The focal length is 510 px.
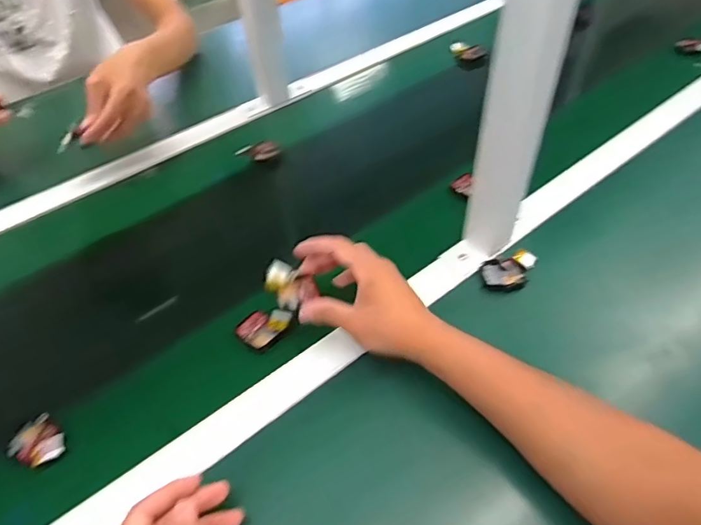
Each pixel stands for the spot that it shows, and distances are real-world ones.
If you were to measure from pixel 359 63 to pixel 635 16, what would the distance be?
714 millimetres

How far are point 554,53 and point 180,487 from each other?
0.440m

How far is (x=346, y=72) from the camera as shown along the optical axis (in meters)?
0.814

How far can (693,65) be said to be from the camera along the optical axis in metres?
0.819

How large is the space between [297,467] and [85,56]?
87.0cm

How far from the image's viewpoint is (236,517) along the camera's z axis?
379 mm

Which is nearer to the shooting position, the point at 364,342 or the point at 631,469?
the point at 631,469

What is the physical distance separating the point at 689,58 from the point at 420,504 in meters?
0.834

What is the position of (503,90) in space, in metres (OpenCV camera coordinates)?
(0.132, -0.147, 0.444)

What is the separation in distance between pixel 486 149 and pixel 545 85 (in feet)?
0.257

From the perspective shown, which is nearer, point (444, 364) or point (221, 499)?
point (221, 499)

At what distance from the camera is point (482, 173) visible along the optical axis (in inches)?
20.19

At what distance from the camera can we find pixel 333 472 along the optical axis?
400 millimetres

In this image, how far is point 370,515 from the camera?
0.387 meters

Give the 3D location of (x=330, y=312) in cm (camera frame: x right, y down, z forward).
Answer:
(-1.8, 4.5, 45.1)

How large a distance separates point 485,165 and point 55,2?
0.771 metres

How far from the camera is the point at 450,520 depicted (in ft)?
1.251

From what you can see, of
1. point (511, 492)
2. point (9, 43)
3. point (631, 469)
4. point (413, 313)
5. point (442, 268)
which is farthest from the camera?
point (9, 43)

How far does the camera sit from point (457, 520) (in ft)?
1.249

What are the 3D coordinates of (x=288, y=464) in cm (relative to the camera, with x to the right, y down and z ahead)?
(-5.0, 16.2, 40.0)

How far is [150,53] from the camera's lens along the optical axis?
0.723 metres

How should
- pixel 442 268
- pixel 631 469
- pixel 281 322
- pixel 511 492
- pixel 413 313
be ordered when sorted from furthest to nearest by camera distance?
pixel 442 268
pixel 281 322
pixel 413 313
pixel 511 492
pixel 631 469
